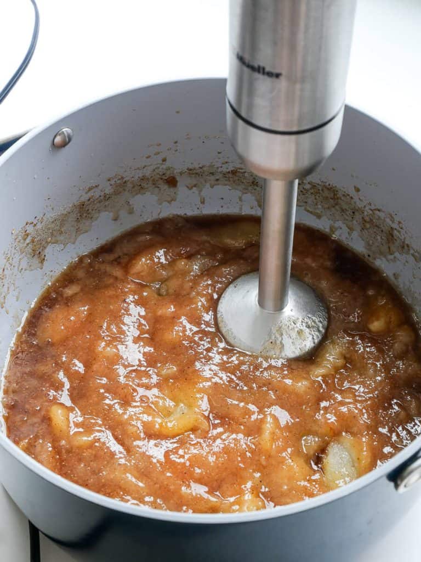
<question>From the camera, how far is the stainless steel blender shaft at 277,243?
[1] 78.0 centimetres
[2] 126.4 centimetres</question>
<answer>[1]</answer>
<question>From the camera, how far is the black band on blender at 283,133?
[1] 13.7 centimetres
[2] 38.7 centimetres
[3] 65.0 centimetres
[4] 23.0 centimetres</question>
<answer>[3]</answer>
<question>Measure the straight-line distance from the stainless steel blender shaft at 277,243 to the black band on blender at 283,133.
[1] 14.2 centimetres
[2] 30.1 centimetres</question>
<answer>[1]</answer>
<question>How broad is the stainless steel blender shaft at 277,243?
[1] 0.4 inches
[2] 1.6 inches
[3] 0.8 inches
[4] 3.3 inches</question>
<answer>[3]</answer>
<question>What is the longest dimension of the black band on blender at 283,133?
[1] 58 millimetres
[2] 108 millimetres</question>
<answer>[1]</answer>
